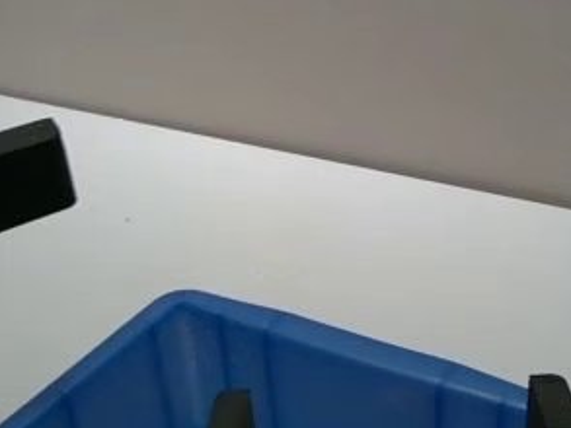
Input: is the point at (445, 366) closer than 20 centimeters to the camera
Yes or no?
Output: no
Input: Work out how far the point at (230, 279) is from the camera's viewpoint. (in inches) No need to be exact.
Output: 18
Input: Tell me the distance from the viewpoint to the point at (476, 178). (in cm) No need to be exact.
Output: 55
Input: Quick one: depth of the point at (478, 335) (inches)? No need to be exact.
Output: 16
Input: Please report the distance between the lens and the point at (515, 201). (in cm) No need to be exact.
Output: 53
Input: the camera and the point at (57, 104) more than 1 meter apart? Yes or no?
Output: no
